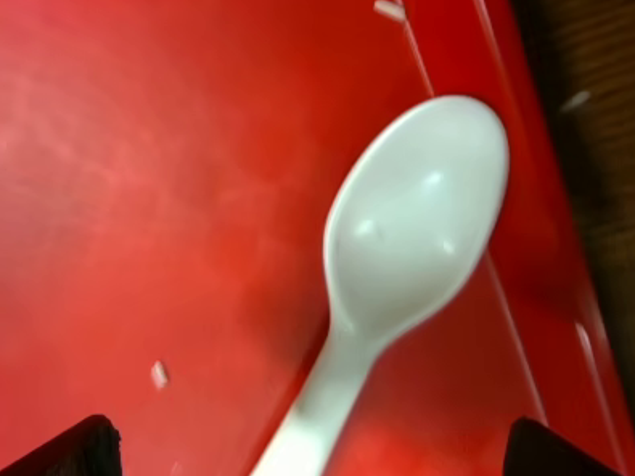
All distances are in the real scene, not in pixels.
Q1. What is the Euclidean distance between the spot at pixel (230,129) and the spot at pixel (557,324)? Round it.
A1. 0.09 m.

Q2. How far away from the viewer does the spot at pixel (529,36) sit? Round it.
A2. 0.11 m.

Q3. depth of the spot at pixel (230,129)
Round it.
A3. 0.12 m.

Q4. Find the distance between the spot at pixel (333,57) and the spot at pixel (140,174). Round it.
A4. 0.05 m.

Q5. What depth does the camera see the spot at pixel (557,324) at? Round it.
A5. 0.12 m.

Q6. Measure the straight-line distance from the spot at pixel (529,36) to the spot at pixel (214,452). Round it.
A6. 0.13 m.

